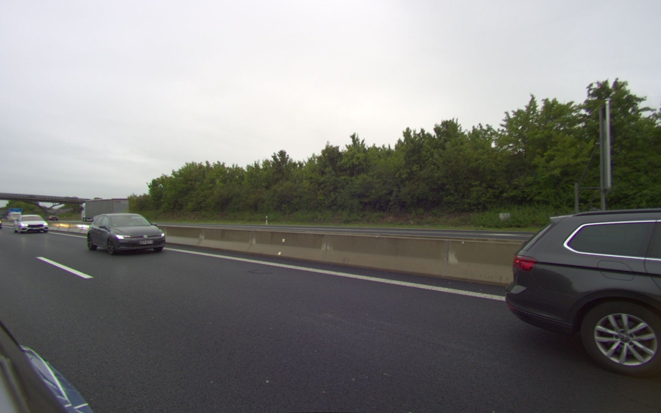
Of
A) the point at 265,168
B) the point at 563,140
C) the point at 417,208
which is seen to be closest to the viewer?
the point at 563,140

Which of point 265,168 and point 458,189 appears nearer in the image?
point 458,189

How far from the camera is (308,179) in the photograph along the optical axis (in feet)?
159

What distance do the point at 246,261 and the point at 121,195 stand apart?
53.4 m

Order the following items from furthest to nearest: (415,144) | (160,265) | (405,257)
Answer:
(415,144), (160,265), (405,257)

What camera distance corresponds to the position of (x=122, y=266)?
9696 mm

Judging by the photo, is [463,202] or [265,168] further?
[265,168]

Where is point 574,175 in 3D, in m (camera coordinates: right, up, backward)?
(20.56, 2.40, -28.34)

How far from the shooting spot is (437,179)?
35408 millimetres

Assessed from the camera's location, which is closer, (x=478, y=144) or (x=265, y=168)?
(x=478, y=144)

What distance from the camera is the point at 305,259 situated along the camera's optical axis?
9.92 m

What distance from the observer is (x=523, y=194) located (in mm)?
30208

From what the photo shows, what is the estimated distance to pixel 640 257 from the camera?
3.01 meters

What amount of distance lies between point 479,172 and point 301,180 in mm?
23861

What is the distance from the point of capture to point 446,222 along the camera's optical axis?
32.4 meters

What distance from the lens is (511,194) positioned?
30.2 meters

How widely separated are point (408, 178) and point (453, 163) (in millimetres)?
6925

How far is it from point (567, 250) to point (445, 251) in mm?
4102

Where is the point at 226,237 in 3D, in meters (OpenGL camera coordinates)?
(-3.76, -1.18, -13.04)

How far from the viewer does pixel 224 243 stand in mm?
13082

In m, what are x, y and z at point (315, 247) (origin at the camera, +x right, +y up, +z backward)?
(-0.28, -1.19, -9.94)

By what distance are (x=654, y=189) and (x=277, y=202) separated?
126 feet

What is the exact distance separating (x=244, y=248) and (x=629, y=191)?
29016 mm
